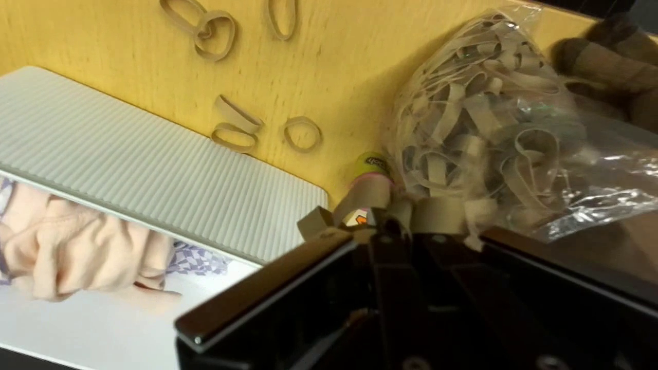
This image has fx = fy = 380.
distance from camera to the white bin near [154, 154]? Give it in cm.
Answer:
36.7 centimetres
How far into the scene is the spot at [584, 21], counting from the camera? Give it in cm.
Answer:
33.6 centimetres
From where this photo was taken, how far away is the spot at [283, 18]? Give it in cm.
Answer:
35.1 centimetres
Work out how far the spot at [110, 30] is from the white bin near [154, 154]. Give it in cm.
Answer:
13.0 centimetres
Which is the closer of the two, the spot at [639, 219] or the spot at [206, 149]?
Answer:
The spot at [639, 219]
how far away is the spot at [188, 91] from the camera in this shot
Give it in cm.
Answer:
40.2 centimetres
